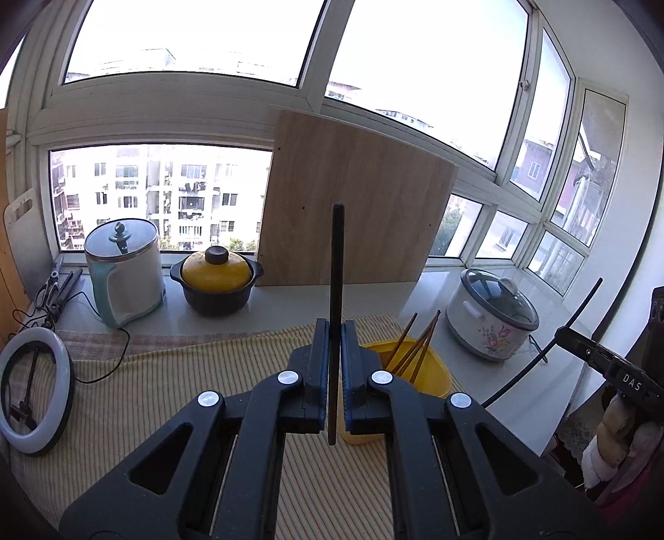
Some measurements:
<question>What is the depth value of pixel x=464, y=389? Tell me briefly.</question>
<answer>Somewhere near 46.8 cm.</answer>
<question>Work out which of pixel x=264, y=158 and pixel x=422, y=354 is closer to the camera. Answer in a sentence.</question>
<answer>Pixel x=422, y=354 is the nearer one.</answer>
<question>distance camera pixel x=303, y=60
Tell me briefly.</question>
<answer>42.8 cm or so.</answer>
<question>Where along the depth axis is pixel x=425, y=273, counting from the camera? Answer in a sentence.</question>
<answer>It's 93.5 cm away.</answer>
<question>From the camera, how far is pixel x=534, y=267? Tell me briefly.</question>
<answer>About 142.1 cm.</answer>
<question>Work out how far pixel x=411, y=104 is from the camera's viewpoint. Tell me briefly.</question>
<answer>About 63.5 cm.</answer>
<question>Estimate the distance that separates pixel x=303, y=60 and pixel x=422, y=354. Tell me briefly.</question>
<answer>Just about 61.4 cm.</answer>
